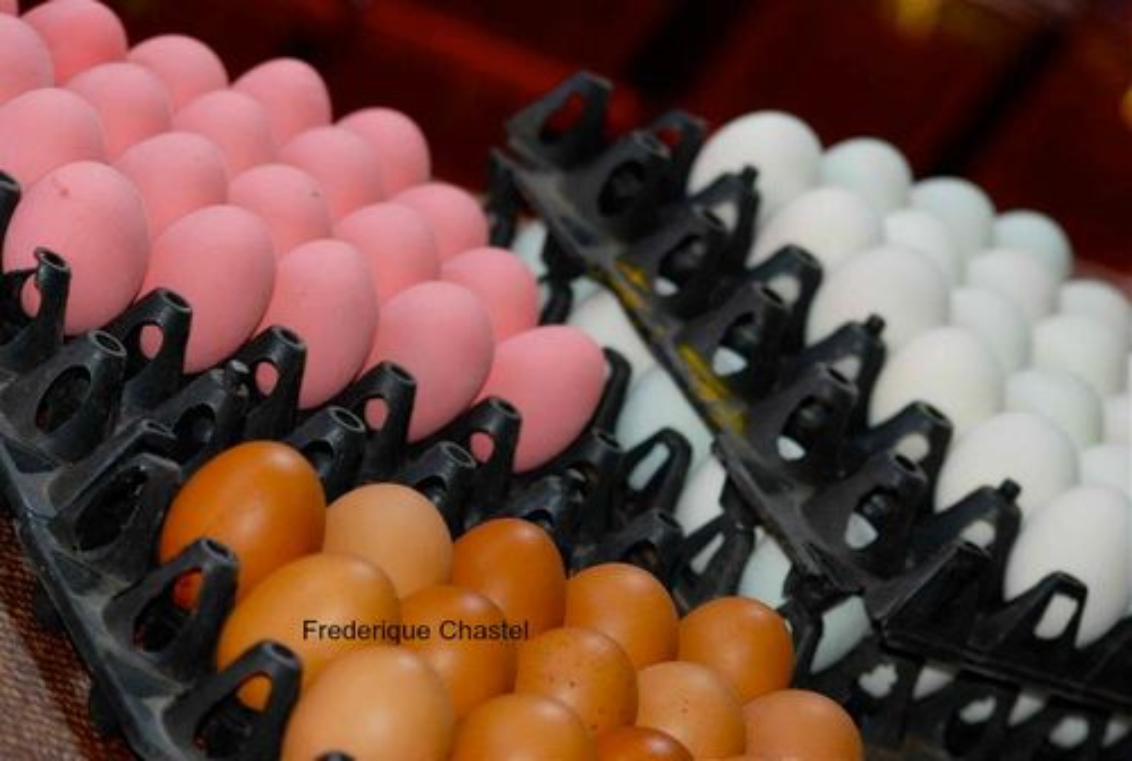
Seen from the camera, the white egg at (881, 295) lies at a depth of 114 centimeters.
Of the glossy egg shell at (309, 603) and pixel (390, 404), the shallower in depth is the glossy egg shell at (309, 603).
distance from the white egg at (881, 295) to the pink egg at (216, 277) is roughly 31 centimeters
The z-distance from the camera to the pink egg at (216, 277) is 94 centimeters.
